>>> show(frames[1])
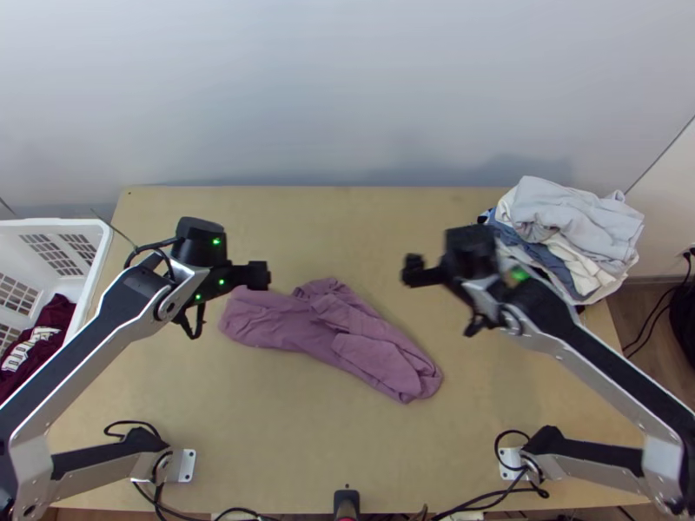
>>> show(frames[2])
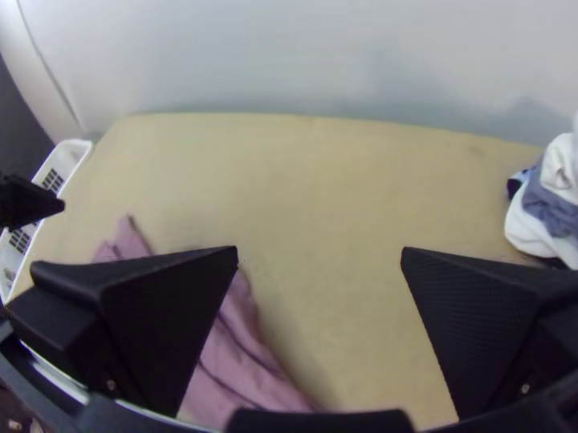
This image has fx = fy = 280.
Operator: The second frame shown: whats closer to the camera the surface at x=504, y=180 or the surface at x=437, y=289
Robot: the surface at x=437, y=289
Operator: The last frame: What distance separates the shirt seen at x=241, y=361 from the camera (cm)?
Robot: 28.5 centimeters
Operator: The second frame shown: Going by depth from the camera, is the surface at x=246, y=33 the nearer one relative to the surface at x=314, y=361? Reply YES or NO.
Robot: NO
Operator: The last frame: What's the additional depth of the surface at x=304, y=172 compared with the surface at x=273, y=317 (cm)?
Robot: 10.5 centimeters
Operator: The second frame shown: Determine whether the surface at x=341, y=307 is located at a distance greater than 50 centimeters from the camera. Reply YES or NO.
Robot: NO
